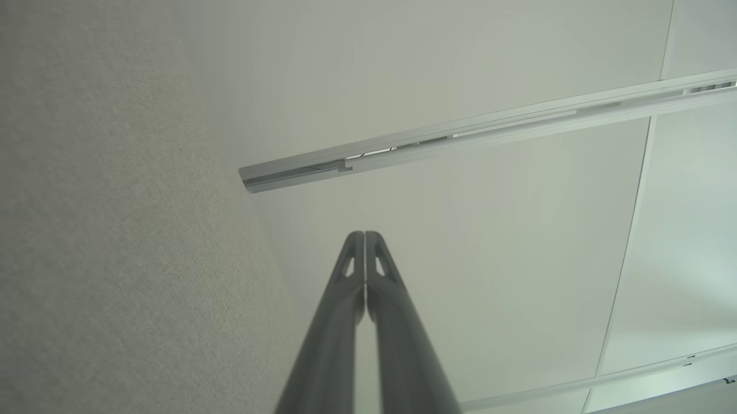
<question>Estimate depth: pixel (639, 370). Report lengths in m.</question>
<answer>1.102 m</answer>
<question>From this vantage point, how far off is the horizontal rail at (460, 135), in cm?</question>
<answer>67.5 cm</answer>
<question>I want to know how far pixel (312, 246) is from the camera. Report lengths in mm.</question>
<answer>778 mm</answer>
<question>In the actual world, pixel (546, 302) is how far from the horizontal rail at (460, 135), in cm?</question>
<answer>64.6 cm</answer>
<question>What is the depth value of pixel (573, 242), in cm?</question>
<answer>82.0 cm</answer>
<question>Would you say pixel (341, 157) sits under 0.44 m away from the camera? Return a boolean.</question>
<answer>false</answer>
